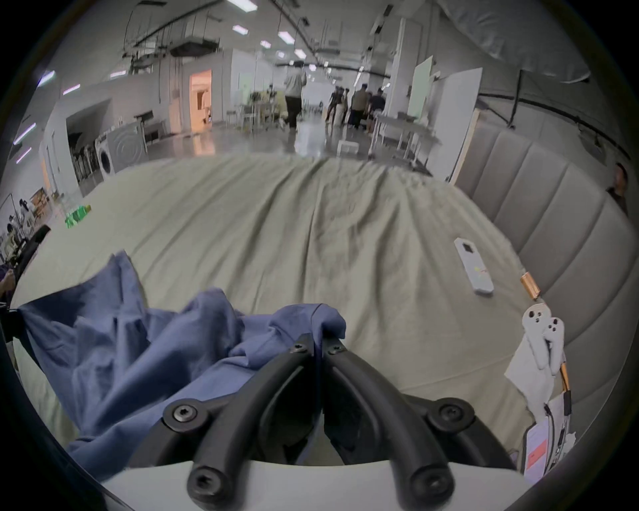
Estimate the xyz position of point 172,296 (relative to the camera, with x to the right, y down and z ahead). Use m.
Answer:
(-0.208, 0.058, 0.211)

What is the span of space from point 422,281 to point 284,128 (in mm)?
5461

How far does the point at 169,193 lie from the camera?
16.56 inches

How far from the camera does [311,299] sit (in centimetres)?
23.9

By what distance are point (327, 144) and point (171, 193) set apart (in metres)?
3.481

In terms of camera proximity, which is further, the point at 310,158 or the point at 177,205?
the point at 310,158

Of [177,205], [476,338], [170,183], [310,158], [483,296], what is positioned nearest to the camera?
[476,338]

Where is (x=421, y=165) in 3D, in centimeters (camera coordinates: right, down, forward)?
(181.4, -160.8, 279.8)

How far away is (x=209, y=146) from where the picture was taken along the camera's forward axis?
3.043 m

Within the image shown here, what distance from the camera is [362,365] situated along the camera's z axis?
7.5cm

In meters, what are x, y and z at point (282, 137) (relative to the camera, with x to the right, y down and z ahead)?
(-0.817, -2.557, 3.531)

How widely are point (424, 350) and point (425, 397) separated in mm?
61

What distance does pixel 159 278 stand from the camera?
0.226 meters

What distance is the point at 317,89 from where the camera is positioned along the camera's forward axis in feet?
15.796

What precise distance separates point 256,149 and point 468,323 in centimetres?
338.6

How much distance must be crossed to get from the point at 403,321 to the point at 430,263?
0.476 ft

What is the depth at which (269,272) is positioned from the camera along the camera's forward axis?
0.263 metres

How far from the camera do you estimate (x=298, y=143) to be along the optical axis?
10.201 ft

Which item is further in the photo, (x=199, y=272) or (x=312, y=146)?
(x=312, y=146)

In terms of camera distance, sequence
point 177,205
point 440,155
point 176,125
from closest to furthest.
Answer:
point 177,205 < point 440,155 < point 176,125

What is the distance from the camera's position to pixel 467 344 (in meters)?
0.199

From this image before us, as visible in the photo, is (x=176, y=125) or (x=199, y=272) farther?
(x=176, y=125)

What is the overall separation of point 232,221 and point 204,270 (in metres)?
0.128
